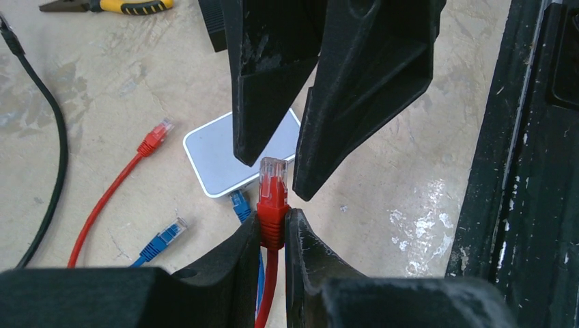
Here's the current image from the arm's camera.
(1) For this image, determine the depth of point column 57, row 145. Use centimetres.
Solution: 29.7 cm
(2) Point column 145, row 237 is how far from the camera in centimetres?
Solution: 26.3 cm
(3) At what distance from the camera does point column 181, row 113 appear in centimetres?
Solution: 30.2 cm
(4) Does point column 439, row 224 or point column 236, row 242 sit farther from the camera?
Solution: Point column 439, row 224
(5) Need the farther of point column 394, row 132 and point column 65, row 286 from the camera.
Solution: Point column 394, row 132
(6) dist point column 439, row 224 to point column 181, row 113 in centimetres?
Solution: 27.0 cm
